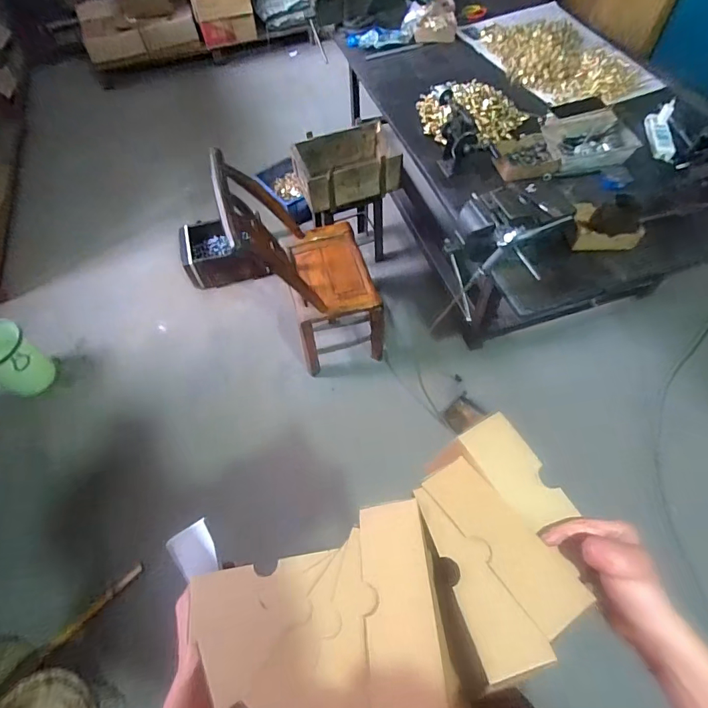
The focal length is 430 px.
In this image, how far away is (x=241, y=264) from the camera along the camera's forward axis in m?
1.847

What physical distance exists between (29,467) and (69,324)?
708 millimetres

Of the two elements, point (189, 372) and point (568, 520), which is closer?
point (568, 520)

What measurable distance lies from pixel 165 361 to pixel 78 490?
584 mm

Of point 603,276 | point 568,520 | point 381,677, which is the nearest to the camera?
point 381,677

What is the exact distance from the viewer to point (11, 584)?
4.828ft

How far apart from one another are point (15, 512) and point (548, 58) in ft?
8.579

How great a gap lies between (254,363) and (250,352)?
2.55 inches

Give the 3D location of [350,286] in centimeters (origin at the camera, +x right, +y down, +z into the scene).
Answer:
(-1.3, -23.3, 146.1)

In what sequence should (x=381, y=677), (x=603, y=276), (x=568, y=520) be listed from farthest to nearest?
(x=603, y=276)
(x=568, y=520)
(x=381, y=677)

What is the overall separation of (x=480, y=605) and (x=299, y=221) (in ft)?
6.268

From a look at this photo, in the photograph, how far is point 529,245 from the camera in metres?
1.130

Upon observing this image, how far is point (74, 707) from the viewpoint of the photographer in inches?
38.65

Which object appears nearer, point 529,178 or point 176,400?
point 529,178

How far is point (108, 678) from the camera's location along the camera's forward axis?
122.3cm

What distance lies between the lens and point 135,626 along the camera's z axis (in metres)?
1.342

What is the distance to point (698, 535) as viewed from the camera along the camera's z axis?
155.9cm

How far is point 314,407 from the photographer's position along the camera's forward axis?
5.421 ft

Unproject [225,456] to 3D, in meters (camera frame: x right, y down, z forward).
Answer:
(-0.493, 0.393, 1.643)

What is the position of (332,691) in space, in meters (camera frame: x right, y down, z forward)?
(-0.017, 0.270, 0.342)

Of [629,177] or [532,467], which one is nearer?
[532,467]

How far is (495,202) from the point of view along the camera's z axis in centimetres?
104.9

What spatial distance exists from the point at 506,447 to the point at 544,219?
0.803 metres
